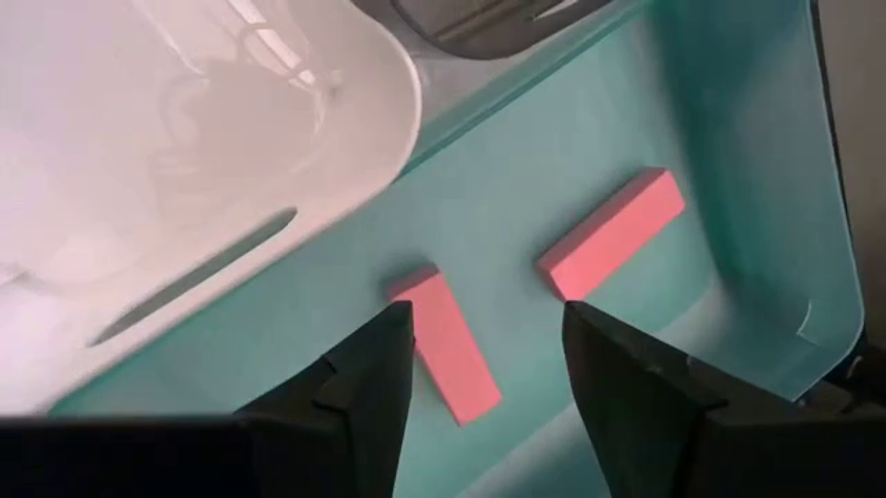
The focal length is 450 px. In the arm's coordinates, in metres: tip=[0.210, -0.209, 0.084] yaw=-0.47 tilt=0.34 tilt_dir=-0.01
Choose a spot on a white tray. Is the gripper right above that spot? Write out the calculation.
White tray: pixel (211, 118)
Where the gripper would land: (402, 251)
Error right in the image ~ -0.068 m
Error up in the image ~ 0.053 m
Image right, in the arm's axes = (cos(yaw), sin(yaw)) = (cos(-0.47), sin(-0.47)) = (0.892, -0.453)
Image up, in the arm's axes = (-sin(yaw), cos(yaw)) = (0.453, 0.892)
Move = error right * image right + error up * image up = -0.068 * (0.892, -0.453) + 0.053 * (0.453, 0.892) = (-0.037, 0.078) m
New position = tip + move = (0.210, -0.209) + (-0.037, 0.078) = (0.173, -0.131) m
Length of the move = sqrt((-0.037)**2 + 0.078**2) = 0.086 m
Lined up (within 0.02 m)? 0.086 >= 0.02, so no
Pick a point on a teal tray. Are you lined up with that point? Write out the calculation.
Teal tray: pixel (687, 94)
Where the gripper would land: (402, 251)
Error right in the image ~ 0.129 m
Error up in the image ~ 0.067 m
Image right, in the arm's axes = (cos(yaw), sin(yaw)) = (cos(-0.47), sin(-0.47)) = (0.892, -0.453)
Image up, in the arm's axes = (-sin(yaw), cos(yaw)) = (0.453, 0.892)
Move = error right * image right + error up * image up = 0.129 * (0.892, -0.453) + 0.067 * (0.453, 0.892) = (0.145, 0.001) m
New position = tip + move = (0.210, -0.209) + (0.145, 0.001) = (0.355, -0.208) m
Length of the move = sqrt(0.145**2 + 0.001**2) = 0.145 m
Lined up (within 0.02 m)? 0.145 >= 0.02, so no
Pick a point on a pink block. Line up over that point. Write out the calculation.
Pink block: pixel (638, 212)
Where the gripper would land: (402, 251)
Error right in the image ~ 0.107 m
Error up in the image ~ 0.014 m
Image right, in the arm's axes = (cos(yaw), sin(yaw)) = (cos(-0.47), sin(-0.47)) = (0.892, -0.453)
Image up, in the arm's axes = (-sin(yaw), cos(yaw)) = (0.453, 0.892)
Move = error right * image right + error up * image up = 0.107 * (0.892, -0.453) + 0.014 * (0.453, 0.892) = (0.102, -0.036) m
New position = tip + move = (0.210, -0.209) + (0.102, -0.036) = (0.312, -0.245) m
Length of the move = sqrt(0.102**2 + (-0.036)**2) = 0.108 m
Lined up already (within 0.02 m)? 0.108 >= 0.02, so no
